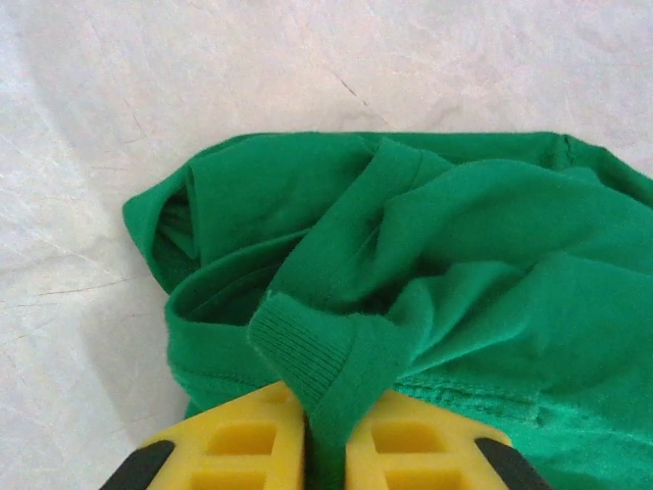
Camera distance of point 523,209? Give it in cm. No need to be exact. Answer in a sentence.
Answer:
The z-distance from the camera to point 523,209 is 16 cm.
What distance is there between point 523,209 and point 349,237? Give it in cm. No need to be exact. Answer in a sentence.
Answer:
The actual distance between point 523,209 and point 349,237 is close to 7 cm.
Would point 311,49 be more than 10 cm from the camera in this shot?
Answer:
yes
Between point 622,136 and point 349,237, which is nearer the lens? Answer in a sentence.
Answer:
Of point 349,237 and point 622,136, the shallower in depth is point 349,237.
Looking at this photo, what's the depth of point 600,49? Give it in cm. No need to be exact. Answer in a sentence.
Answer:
The estimated depth of point 600,49 from the camera is 27 cm.
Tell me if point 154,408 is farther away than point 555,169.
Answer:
no
